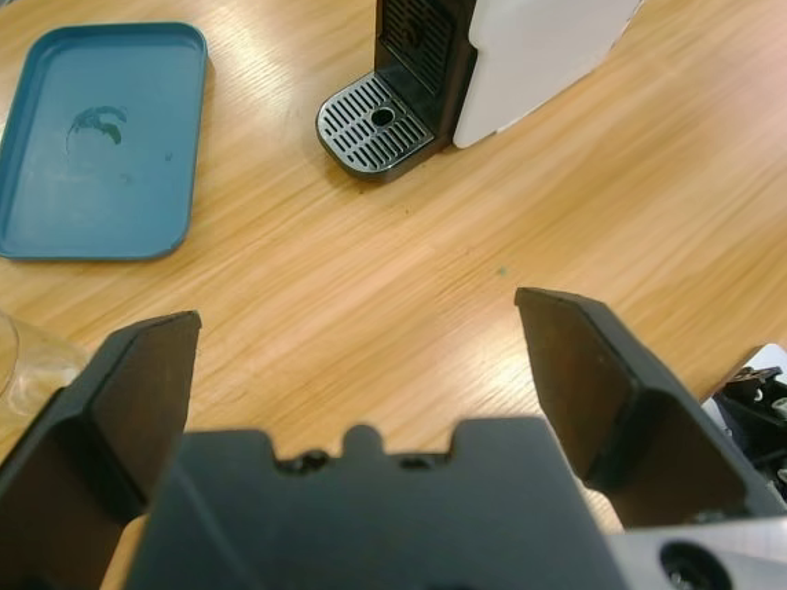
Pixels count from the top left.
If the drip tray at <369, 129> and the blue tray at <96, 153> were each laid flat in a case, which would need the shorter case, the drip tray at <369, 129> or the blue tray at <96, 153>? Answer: the drip tray
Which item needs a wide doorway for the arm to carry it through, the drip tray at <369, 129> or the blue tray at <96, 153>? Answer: the blue tray
